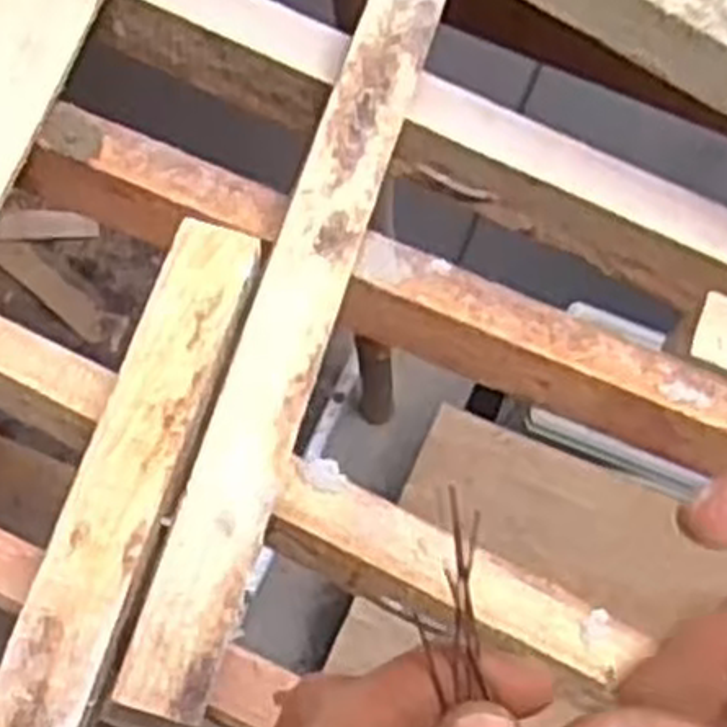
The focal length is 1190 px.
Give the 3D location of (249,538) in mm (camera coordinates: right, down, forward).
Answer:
(-46, 70, 466)

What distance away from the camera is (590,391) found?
59.1 cm

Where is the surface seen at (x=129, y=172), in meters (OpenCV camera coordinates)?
(-0.117, -0.095, 0.590)

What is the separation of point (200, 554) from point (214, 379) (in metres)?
0.077

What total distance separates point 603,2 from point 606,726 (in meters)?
0.443

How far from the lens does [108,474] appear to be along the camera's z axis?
47.1 centimetres

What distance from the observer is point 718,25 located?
0.548m

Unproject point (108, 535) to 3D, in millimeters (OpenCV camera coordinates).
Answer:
(-101, 68, 461)

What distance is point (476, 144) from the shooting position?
63.2 centimetres

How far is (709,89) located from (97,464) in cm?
32.6

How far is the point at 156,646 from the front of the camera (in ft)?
1.440

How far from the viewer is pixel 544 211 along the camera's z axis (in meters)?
0.648

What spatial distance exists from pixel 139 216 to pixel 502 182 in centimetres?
19.3

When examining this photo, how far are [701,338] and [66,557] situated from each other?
1.058 feet

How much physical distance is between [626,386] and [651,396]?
12 mm

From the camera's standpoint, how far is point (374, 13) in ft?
1.890

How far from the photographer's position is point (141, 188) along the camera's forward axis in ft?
1.930

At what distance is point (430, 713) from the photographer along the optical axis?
195mm
